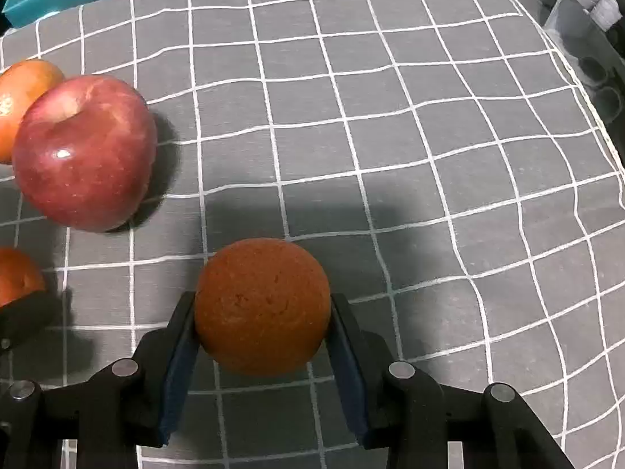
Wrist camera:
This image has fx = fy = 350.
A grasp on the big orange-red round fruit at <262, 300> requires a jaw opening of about 3.9 cm.
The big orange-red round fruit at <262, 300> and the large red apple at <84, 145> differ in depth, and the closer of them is the big orange-red round fruit.
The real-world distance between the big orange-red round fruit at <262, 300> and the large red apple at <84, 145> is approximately 8.9 cm.
